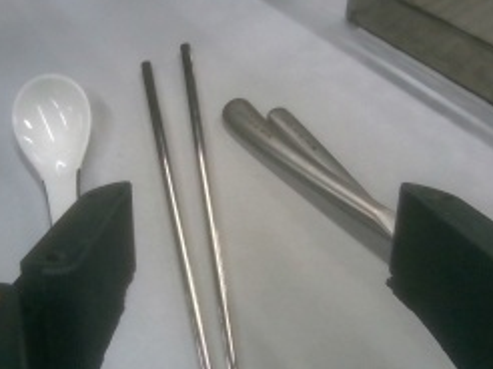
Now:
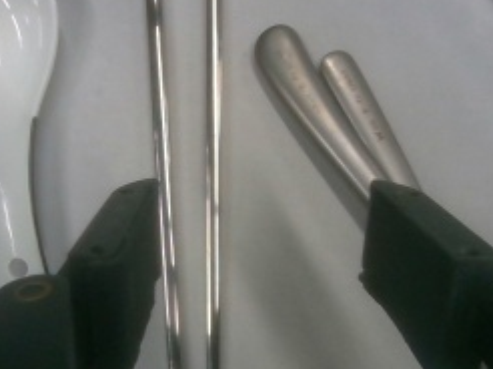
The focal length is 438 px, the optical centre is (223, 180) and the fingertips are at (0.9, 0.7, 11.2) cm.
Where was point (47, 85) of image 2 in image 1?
[86, 149]
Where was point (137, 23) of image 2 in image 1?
[142, 114]
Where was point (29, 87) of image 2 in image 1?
[74, 151]
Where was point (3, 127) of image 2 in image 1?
[57, 174]
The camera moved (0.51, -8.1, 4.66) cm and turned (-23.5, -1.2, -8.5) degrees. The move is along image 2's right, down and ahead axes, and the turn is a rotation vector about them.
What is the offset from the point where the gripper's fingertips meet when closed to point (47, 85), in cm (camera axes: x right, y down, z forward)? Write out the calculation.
In image 1: (86, 149)
Lens distortion: small
Corrected for the turn = (86, 149) rotated by (23.5, 1.2, 8.5) degrees = (100, -70)
Parallax in y = -70 - 85 = -155 px
Pixels from centre = -70 - 180 = -250 px
Depth = (focal length * move down - pixels from centre * move ahead) / parallax = (438 * (-8.1) - (-250) * 4.66) / (-155) = (-3547.8 - (-1165)) / (-155) = -2382.8 / (-155) = 15.4 cm
Right of the camera = (x - centre x) * depth / focal length = (47 - 223) * 15.4 / 438 = -6.2 cm
Down from the camera = (y - centre y) * depth / focal length = (85 - 180) * 15.4 / 438 = -3.3 cm
From the fingertips = (right, down, depth) - fingertips = (-6.2, -3.3, 15.4) - (0.9, 0.7, 11.2) = (-7.1, -4.0, 4.2) cm
Would the fingertips close on that exact spot? no
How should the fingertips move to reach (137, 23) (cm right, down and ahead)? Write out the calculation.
In image 1: (142, 114)
Lens distortion: small
Corrected for the turn = (142, 114) rotated by (23.5, 1.2, 8.5) degrees = (166, -107)
Parallax in y = -107 - 23 = -130 px
Pixels from centre = -107 - 180 = -287 px
Depth = (focal length * move down - pixels from centre * move ahead) / parallax = (438 * (-8.1) - (-287) * 4.66) / (-130) = (-3547.8 - (-1337.42)) / (-130) = -2210.38 / (-130) = 17.0 cm
Right of the camera = (x - centre x) * depth / focal length = (137 - 223) * 17.0 / 438 = -3.3 cm
Down from the camera = (y - centre y) * depth / focal length = (23 - 180) * 17.0 / 438 = -6.1 cm
From the fingertips = (right, down, depth) - fingertips = (-3.3, -6.1, 17.0) - (0.9, 0.7, 11.2) = (-4.2, -6.8, 5.8) cm
Would the fingertips close on that exact spot? no
